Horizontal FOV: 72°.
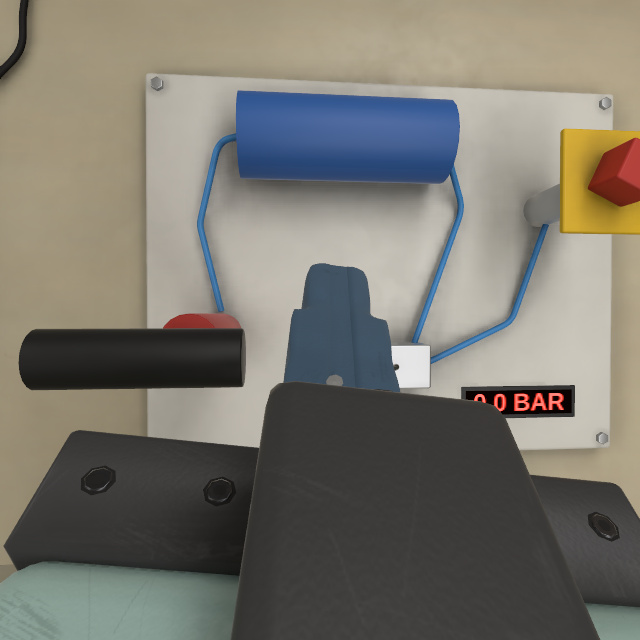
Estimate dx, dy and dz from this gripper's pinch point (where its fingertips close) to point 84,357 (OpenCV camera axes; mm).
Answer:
(-91, 22, 4)

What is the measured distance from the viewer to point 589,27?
457 millimetres

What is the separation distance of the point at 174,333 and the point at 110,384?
0.030m

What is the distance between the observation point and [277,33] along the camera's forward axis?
429 millimetres

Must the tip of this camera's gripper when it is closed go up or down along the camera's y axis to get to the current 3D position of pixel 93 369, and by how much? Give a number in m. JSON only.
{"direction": "down", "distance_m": 0.026}

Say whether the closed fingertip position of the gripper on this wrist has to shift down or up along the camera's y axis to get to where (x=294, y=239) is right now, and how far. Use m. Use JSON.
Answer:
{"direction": "up", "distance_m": 0.069}

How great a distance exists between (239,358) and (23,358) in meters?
0.078

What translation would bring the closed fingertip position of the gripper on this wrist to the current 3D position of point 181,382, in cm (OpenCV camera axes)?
(-5.7, 3.2, 1.0)

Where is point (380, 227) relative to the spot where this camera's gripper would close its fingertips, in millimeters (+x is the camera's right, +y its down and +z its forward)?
(54, -81, 264)

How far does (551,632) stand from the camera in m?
0.036

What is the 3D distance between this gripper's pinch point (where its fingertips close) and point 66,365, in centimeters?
10.1

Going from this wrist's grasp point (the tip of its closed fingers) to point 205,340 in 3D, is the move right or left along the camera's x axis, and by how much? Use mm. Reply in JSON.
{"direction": "left", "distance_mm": 48}

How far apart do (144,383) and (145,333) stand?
0.063 feet

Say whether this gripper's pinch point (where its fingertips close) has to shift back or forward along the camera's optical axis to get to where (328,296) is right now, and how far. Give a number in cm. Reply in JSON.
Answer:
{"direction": "back", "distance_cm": 2.6}

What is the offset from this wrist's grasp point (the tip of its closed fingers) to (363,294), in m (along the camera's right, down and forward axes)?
(0.009, 0.000, -0.022)

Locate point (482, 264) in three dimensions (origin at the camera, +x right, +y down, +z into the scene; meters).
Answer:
(0.160, -0.055, 0.432)

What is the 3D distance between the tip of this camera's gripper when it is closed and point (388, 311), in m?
0.273

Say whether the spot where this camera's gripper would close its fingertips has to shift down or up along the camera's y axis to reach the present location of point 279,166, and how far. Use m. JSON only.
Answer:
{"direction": "up", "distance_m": 0.119}

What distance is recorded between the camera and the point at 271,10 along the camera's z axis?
1.405ft

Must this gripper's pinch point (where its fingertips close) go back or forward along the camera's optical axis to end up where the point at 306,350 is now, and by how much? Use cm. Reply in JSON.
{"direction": "back", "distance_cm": 4.8}
